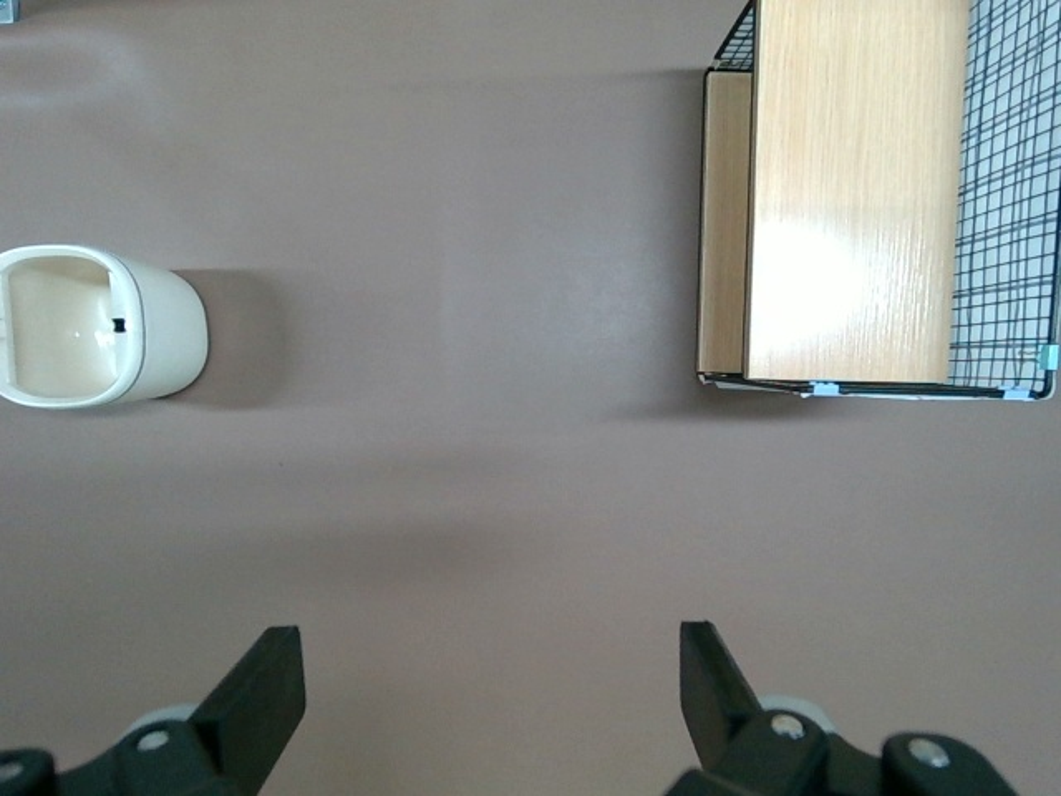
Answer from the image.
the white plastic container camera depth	57 centimeters
